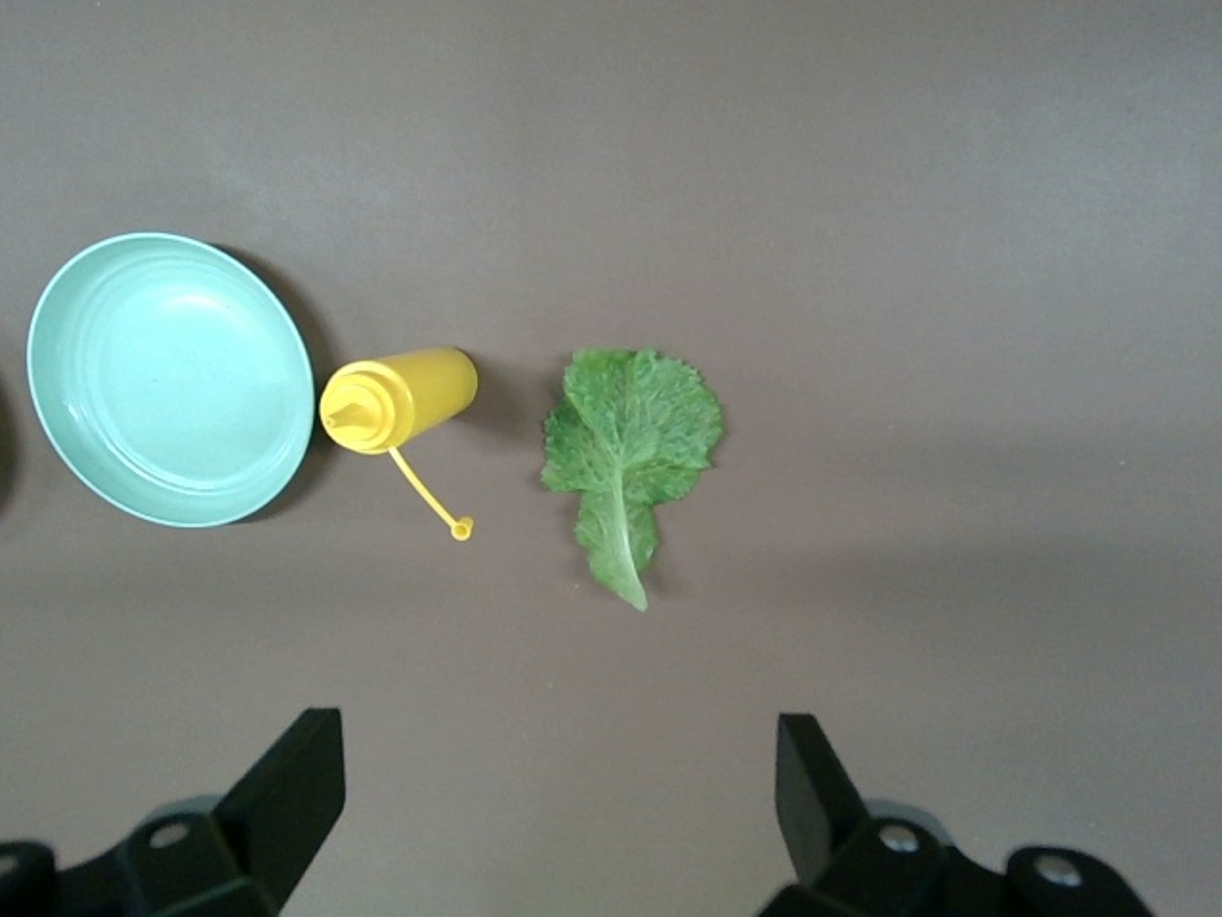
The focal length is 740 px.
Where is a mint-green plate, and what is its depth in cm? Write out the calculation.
Location: (172, 383)
Edge pixels: (60, 269), (279, 488)
Size in the image = sqrt((279 - 60)^2 + (488 - 269)^2) = 310 px
Physical size: about 19.7 cm
Distance from the camera = focal length * physical size / size in the image = 740 * 19.7 / 310 = 47.0 cm
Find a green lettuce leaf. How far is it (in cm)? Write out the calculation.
Location: (634, 430)
Edge pixels: (580, 544), (665, 358)
Size in the image = sqrt((665 - 580)^2 + (544 - 358)^2) = 205 px
Physical size: about 13.8 cm
Distance from the camera = focal length * physical size / size in the image = 740 * 13.8 / 205 = 49.8 cm
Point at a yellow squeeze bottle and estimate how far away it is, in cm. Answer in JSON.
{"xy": [379, 402], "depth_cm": 35.9}
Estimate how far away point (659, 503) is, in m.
0.517
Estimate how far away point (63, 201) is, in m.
0.495
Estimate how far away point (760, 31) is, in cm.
44.5
